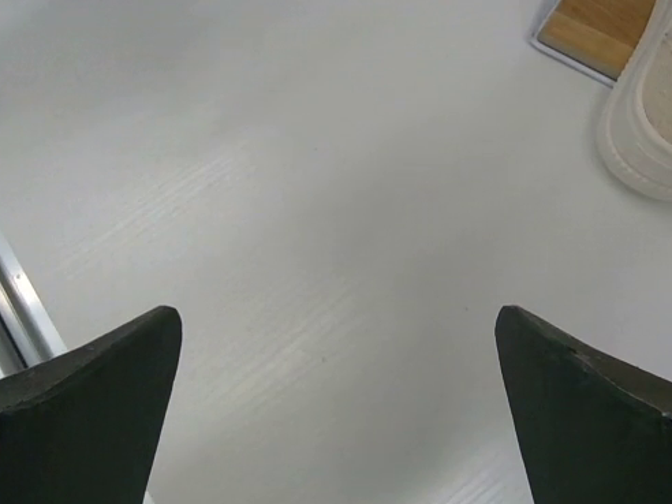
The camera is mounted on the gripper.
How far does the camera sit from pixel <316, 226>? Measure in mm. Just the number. 344
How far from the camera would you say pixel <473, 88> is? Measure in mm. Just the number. 354
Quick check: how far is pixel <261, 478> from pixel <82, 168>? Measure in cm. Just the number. 23.9
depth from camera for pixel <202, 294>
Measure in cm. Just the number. 34.3
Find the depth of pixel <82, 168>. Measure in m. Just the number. 0.373
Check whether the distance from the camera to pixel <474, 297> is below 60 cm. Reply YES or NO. YES
